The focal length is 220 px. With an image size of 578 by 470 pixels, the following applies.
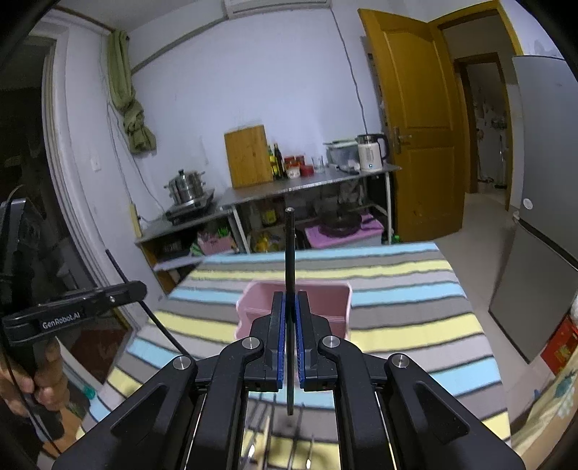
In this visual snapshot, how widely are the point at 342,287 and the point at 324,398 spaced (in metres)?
0.17

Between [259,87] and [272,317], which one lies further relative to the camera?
[259,87]

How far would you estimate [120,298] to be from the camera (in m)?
0.14

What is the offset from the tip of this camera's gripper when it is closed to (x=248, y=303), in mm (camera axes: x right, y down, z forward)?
(-57, 51, 180)

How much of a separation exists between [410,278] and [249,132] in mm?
1468

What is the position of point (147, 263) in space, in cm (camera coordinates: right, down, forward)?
(-99.7, 14.5, 136.2)

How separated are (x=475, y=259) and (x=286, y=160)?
170.5 cm

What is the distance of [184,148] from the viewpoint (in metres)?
1.49

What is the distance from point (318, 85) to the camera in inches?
54.46

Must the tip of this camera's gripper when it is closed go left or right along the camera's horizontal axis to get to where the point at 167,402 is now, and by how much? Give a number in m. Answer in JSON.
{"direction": "left", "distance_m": 0.037}

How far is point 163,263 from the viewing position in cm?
142.6

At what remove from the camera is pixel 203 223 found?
139.7cm

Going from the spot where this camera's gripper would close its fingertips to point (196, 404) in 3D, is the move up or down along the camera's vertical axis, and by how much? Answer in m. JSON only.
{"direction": "down", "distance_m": 0.019}

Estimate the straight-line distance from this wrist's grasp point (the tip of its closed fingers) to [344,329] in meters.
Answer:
0.15

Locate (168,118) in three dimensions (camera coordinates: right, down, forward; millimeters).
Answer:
(-937, -973, 1366)

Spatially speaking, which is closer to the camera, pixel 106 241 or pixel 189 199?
pixel 106 241

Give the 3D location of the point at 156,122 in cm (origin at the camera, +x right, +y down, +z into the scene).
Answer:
(-104.4, -95.9, 135.8)

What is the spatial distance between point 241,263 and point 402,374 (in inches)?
25.33

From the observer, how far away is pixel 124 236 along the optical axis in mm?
1158

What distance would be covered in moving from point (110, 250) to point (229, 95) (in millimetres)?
1354

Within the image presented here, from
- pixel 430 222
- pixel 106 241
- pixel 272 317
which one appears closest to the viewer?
pixel 272 317

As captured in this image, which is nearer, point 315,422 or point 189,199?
point 315,422

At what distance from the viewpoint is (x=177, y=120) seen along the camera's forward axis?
4.549 feet

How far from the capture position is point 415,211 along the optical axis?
152.5 centimetres

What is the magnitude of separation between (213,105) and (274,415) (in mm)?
1802

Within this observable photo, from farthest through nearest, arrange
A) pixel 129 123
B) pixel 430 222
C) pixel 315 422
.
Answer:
pixel 430 222 → pixel 129 123 → pixel 315 422

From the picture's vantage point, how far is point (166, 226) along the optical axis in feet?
4.38
